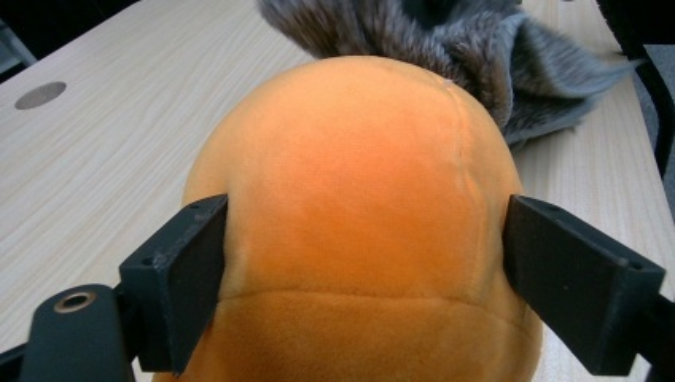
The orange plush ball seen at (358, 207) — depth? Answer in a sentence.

The scene depth at the orange plush ball seen at (358, 207) is 8.1 cm.

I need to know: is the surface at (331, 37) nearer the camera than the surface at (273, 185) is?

no

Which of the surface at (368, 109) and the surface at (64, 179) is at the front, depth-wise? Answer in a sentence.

Looking at the surface at (368, 109) and the surface at (64, 179), the camera sits closer to the surface at (368, 109).

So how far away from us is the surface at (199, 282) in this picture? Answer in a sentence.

The camera sees the surface at (199, 282) at a depth of 7.2 cm.

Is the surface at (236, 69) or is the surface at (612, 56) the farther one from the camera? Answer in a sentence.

Of the two, the surface at (236, 69) and the surface at (612, 56), the farther is the surface at (236, 69).

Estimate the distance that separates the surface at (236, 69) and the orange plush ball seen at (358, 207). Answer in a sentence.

Measured in 3D, the distance from the surface at (236, 69) to the orange plush ball seen at (358, 207) is 29.1 cm.

